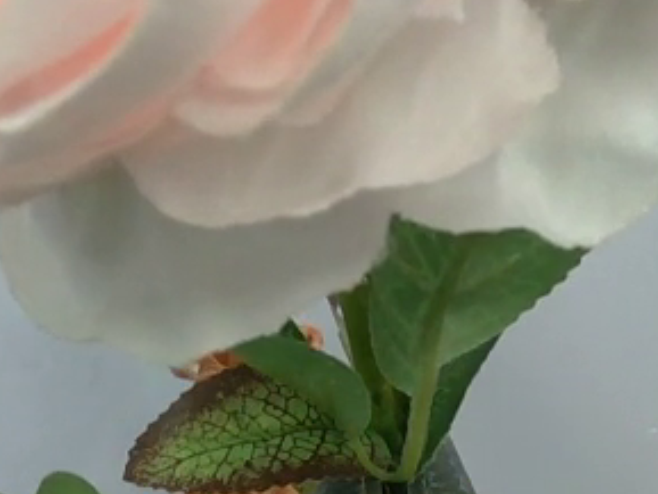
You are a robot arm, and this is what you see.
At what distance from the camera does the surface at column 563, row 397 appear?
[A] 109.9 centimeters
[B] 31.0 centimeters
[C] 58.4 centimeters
C
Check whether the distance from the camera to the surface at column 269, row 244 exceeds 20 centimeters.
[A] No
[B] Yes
A
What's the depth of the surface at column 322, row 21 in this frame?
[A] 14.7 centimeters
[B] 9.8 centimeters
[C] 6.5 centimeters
C
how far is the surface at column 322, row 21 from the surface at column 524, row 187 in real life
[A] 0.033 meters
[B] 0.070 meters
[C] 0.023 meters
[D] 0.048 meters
C
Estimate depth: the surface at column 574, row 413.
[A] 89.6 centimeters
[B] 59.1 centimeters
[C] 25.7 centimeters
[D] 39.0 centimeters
B
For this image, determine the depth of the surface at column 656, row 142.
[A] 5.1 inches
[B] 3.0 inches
B
